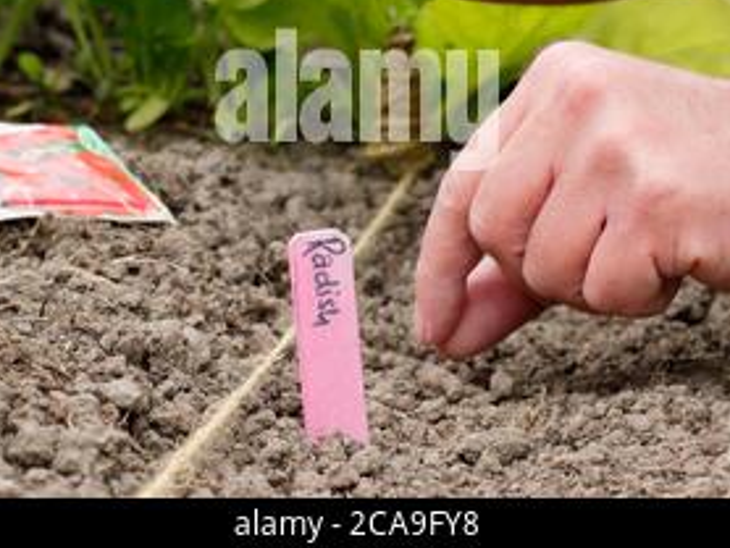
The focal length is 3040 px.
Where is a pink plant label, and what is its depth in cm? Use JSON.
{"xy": [329, 336], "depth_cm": 104.5}
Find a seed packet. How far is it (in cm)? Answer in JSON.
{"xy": [38, 171], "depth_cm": 119.6}
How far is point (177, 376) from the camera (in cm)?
108.4
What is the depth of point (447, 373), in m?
1.141
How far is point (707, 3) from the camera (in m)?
1.401
